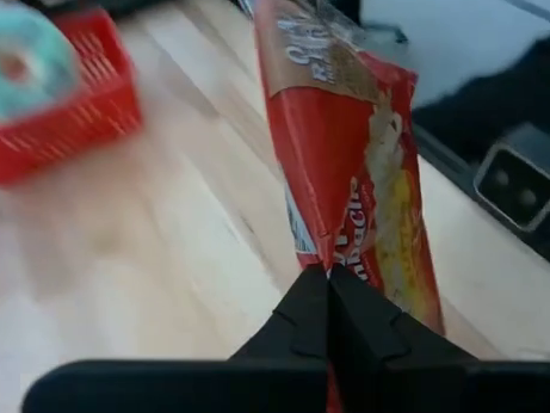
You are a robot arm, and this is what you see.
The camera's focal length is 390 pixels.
In camera coordinates, the spot at (x=249, y=134) has a depth of 316 millimeters.
In camera coordinates, the spot at (x=128, y=214) has a depth of 282 millimeters.
In camera coordinates, the spot at (x=184, y=300) has a depth of 238 millimeters.
In camera coordinates, the spot at (x=236, y=121) has a depth of 328 millimeters.
In camera coordinates, the spot at (x=271, y=215) has a depth of 268 millimeters.
In camera coordinates, the spot at (x=24, y=78) has a depth of 277 millimeters.
From the viewpoint of this photo, the spot at (x=531, y=233) is 224 millimeters away.
As the crow flies, the spot at (x=531, y=233) to the spot at (x=236, y=121) is 230 millimeters.
